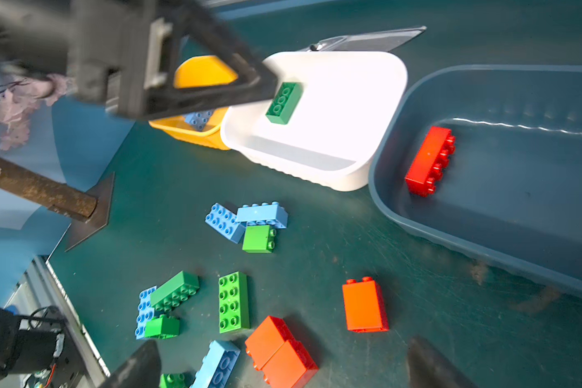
The red lego at <430, 161> would fall on which page of a book spread, left or right, if the image is printed as-is?
Right

If the red lego at <430, 161> tows the long green lego at <180, 288> behind it, which way is the pair heading in the image, right or left?
Right

Turn the image a quarter turn anticlockwise: which of the long green lego at <180, 288> or the red lego at <430, 161> is then nearer the right-hand edge?
The long green lego

If you convert top-origin pixel y to y-up coordinates using y' = height - y, which has the smaller y', the red lego at <430, 161> or the long green lego at <180, 288>?
The long green lego

On which side of the long green lego at <180, 288>, left or right as the camera sees it, should a brace go so it doesn't tip when the gripper pushes it sideways?
Left

